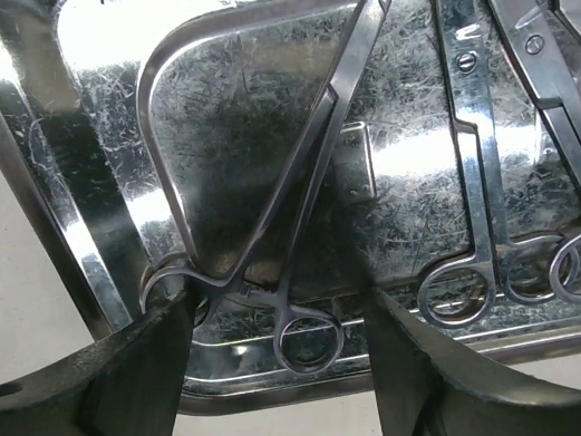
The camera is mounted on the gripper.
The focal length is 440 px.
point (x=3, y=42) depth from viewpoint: 0.115 metres.
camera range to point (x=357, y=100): 0.121 metres.
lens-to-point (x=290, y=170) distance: 0.129 metres.
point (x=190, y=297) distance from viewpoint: 0.141 metres.
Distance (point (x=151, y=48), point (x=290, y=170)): 0.050 metres.
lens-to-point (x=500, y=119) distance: 0.122 metres.
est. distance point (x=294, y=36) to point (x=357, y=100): 0.024 metres.
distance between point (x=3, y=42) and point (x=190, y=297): 0.087 metres.
